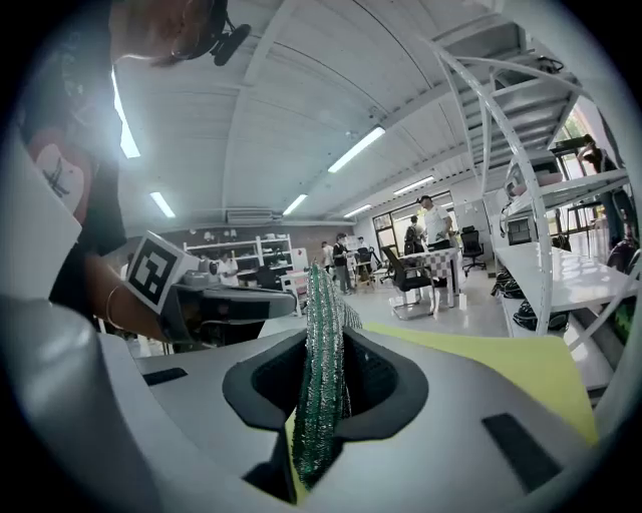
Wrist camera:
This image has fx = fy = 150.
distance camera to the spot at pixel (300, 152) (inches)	96.7
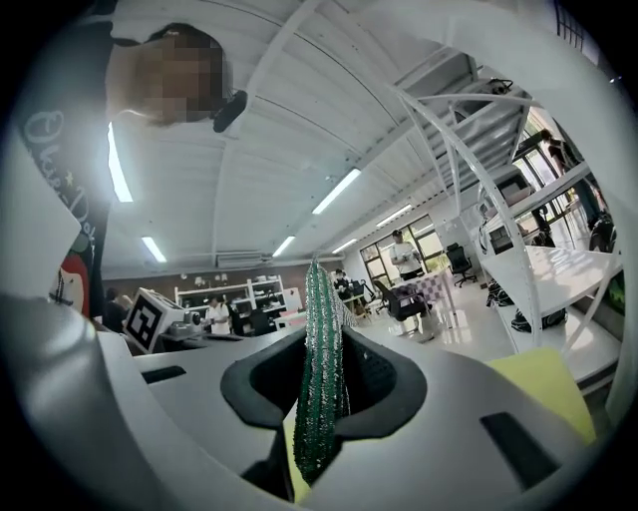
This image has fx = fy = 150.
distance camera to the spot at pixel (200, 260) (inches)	140.1
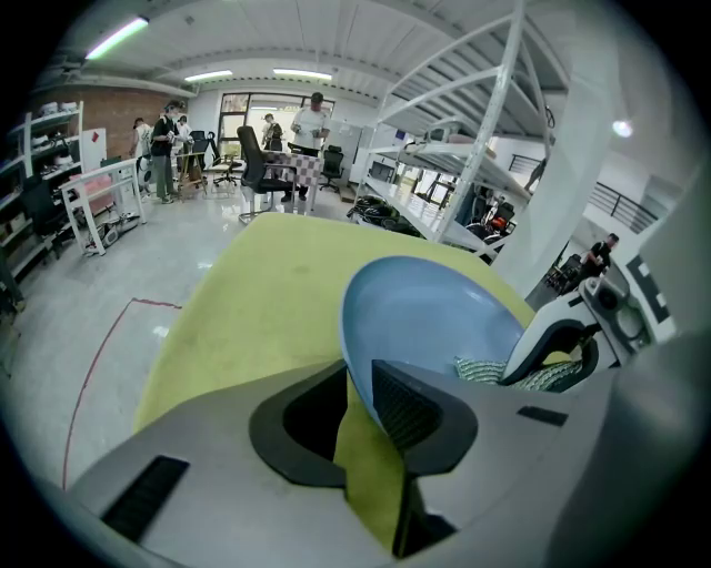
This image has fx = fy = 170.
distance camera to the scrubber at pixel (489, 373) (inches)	4.9
